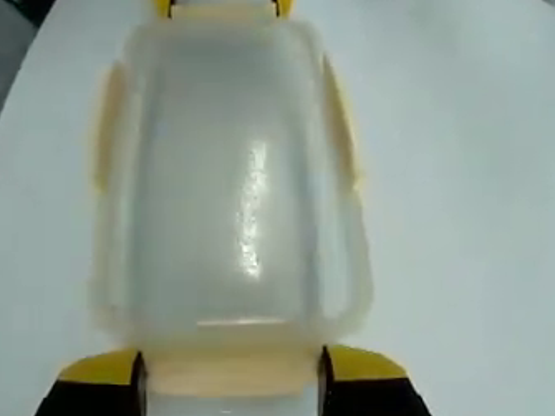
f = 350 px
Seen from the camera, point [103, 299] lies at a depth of 7 inches.
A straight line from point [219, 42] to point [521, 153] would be 11 inches long.
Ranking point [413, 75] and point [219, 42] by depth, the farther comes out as point [413, 75].
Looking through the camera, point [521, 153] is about 11 inches away.
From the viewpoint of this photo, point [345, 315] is 8 inches away.
